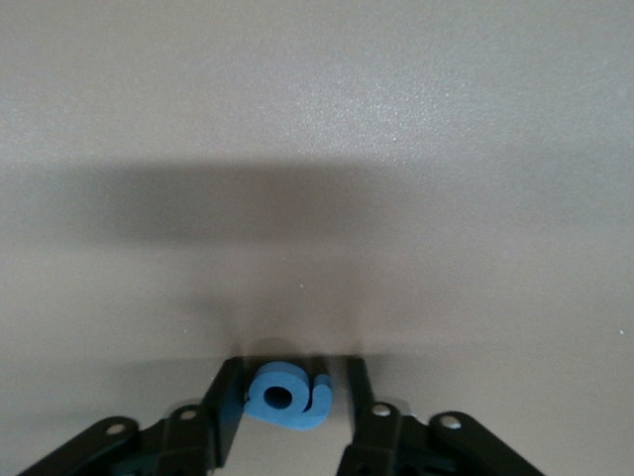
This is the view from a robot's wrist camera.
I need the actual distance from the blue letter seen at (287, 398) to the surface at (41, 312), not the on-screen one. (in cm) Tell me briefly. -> About 10.2 centimetres apart.
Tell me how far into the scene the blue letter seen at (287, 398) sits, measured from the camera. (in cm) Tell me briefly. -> The blue letter seen at (287, 398) sits about 15.4 centimetres away.
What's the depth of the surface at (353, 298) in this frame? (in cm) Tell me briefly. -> The depth is 14.9 centimetres.
